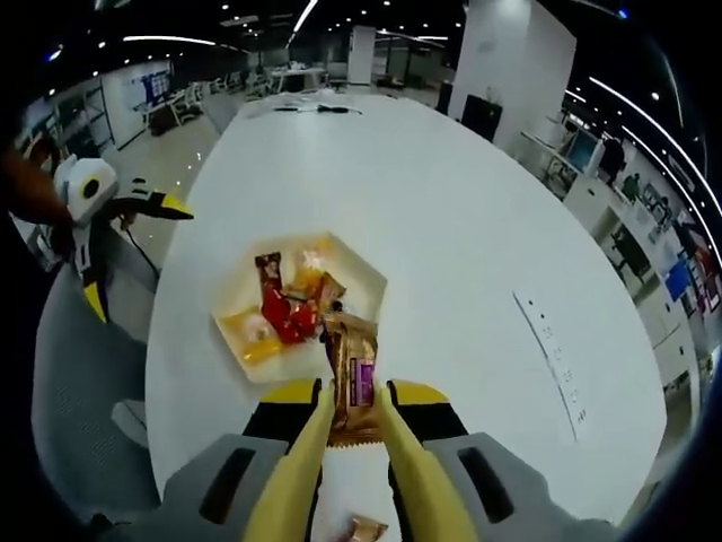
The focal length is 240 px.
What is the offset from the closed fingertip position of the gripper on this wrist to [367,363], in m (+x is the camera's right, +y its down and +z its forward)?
(-0.005, -0.006, 0.002)

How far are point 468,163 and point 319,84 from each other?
5.193 m

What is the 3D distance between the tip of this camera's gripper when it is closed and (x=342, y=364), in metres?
0.020

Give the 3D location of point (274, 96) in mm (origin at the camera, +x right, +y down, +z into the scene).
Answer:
(-494, -1087, 1078)

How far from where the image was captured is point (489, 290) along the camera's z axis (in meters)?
0.345

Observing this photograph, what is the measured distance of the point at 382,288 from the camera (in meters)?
0.291

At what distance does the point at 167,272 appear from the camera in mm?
314

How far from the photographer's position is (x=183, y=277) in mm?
313

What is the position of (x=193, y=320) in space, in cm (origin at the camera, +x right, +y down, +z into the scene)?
(-22.7, 6.1, 27.2)

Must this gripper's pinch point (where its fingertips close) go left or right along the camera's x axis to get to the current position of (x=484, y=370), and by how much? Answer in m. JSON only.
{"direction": "right", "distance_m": 0.156}

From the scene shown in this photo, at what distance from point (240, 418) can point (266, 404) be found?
0.193 m

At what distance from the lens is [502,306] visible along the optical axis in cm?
32.8

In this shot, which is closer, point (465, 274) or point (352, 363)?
point (352, 363)

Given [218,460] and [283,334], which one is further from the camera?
[283,334]

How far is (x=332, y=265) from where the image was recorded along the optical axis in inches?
13.29

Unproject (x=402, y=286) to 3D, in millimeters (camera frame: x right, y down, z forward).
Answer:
(65, 14, 337)

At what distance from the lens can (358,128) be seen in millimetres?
761

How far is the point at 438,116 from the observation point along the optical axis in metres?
1.082

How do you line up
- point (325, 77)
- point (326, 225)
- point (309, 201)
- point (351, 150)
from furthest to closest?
point (325, 77), point (351, 150), point (309, 201), point (326, 225)

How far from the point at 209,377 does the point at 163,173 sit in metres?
3.817

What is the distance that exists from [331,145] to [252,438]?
2.386ft

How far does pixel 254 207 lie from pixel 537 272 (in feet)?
1.916

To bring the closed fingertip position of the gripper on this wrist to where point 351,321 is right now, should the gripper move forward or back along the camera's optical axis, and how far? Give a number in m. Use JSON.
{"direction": "forward", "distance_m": 0.019}

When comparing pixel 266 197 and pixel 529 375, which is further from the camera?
pixel 266 197

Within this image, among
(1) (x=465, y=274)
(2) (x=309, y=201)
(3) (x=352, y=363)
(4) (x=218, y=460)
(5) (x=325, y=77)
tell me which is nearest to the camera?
(4) (x=218, y=460)

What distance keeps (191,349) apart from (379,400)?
0.278 meters

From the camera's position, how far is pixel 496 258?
1.292 feet
